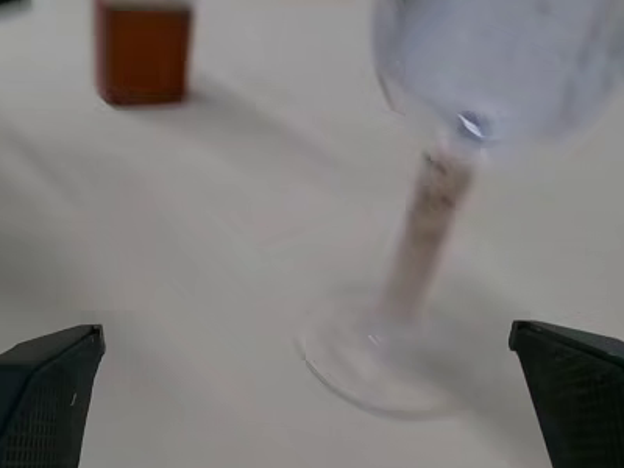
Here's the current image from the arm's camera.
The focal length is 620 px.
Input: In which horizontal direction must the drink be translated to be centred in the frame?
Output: Right.
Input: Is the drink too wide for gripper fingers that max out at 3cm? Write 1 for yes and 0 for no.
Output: 1
